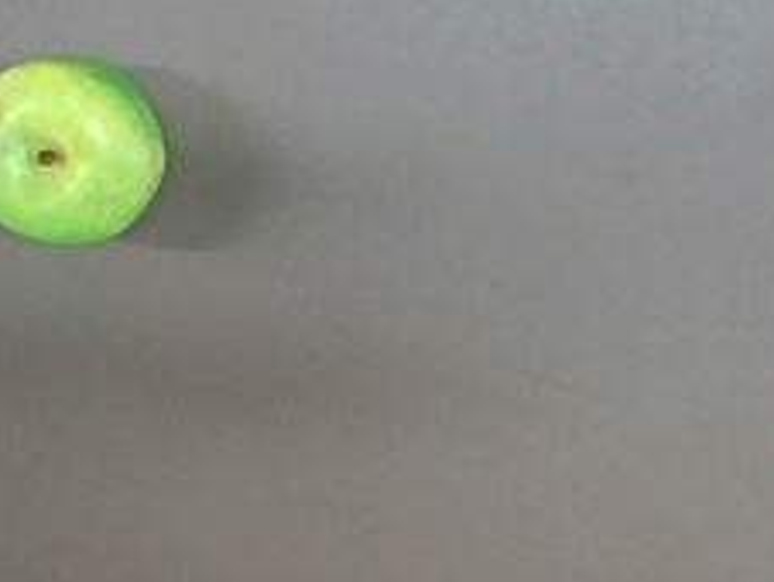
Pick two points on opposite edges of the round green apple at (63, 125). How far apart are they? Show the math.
True size ≈ 7.5 cm
Endpoints: (63, 59), (63, 244)
Size in pixels = 244 − 59 = 185 px
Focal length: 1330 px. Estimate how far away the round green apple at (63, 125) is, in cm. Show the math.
Depth = focal length × true size ÷ size in pixels = 1330 × 7.5 ÷ 185 = 53.9 cm
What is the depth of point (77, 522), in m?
0.631
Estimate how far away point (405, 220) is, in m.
0.606
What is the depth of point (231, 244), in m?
0.606
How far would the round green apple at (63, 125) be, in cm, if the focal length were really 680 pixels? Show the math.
Depth = focal length × true size ÷ size in pixels = 680 × 7.5 ÷ 185 = 27.6 cm
